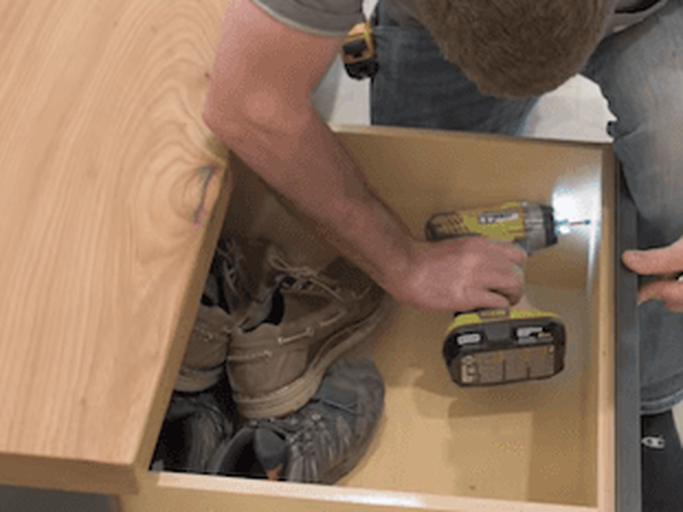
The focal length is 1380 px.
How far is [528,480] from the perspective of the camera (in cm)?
139

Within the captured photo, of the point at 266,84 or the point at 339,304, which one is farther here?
the point at 339,304

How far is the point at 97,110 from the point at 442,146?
1.13 ft

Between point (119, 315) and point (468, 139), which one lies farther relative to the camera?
point (468, 139)

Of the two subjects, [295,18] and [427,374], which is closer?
[295,18]

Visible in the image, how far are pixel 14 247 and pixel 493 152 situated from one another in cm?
48

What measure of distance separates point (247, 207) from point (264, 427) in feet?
0.85

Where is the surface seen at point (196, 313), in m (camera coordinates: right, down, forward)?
(-0.13, 0.05, 1.30)

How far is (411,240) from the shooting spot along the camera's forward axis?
139cm

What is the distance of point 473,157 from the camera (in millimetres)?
1412

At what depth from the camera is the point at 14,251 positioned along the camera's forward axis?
1.21m

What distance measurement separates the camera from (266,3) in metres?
1.17

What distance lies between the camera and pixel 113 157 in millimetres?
1275

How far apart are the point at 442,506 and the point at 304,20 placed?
0.42m

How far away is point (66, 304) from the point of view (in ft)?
3.84

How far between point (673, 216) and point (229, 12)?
48 centimetres

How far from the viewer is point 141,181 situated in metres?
1.26

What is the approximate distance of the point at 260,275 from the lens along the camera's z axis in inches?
58.9

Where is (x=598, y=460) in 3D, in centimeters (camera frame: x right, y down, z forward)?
(21, 17, 113)

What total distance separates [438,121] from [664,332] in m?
0.37

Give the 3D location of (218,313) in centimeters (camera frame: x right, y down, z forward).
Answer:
(-12, 6, 139)
